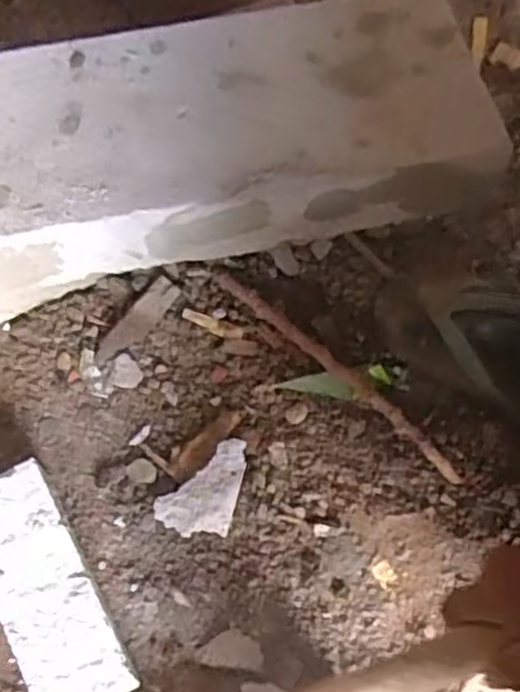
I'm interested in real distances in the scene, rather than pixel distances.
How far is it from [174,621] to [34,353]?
0.271m

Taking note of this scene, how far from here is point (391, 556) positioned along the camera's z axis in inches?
24.30

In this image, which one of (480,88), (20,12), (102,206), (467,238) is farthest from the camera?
(20,12)

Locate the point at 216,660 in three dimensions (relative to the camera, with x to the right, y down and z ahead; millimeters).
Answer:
(-35, 248, 575)

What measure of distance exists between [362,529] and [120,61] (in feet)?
1.440

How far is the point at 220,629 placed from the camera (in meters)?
0.589

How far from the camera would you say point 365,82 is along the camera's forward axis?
2.114 feet

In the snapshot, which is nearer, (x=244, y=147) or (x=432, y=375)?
(x=244, y=147)

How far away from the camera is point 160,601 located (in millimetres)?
596

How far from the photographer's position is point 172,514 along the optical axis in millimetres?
616

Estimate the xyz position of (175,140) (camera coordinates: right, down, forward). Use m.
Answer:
(-0.068, -0.161, 0.609)

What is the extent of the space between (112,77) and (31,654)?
1.521 ft

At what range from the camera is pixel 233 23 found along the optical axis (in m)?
0.654

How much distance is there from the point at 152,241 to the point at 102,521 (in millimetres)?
236

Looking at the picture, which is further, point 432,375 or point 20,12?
point 20,12

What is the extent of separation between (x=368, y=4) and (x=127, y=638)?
1.862ft

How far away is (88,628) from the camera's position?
0.546 meters

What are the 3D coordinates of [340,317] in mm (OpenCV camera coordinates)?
(74, -25, 709)

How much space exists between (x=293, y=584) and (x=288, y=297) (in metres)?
0.276

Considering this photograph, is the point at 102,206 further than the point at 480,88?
No

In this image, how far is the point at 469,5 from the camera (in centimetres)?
86.9

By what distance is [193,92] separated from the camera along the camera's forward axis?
628mm

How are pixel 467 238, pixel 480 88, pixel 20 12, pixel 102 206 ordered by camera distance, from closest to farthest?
pixel 102 206, pixel 480 88, pixel 467 238, pixel 20 12
